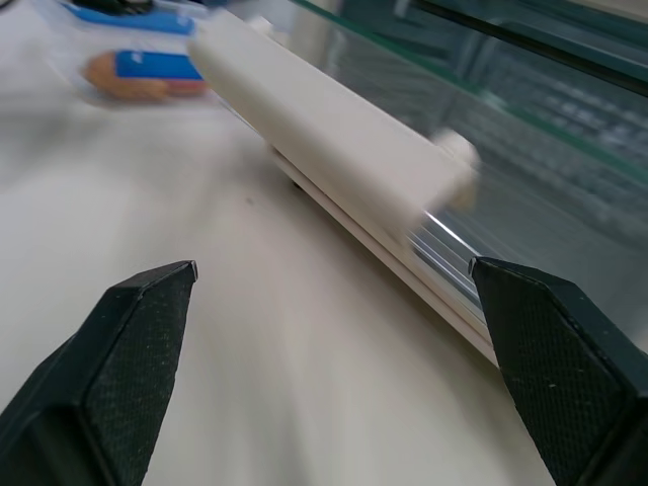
depth from camera for point (133, 372)
Roughly is fine.
Around 0.07 metres.
From point (635, 351), how far is point (133, 372)? Roughly is fine.
Around 0.08 metres.
Next: point (635, 351) or point (356, 456), which is closer to the camera?
Point (635, 351).
How much distance separates the camera from point (420, 292)? Roughly is fine.
Around 0.22 metres.
Can you tell me which is farther away, point (569, 292) or point (230, 470)?
Point (230, 470).
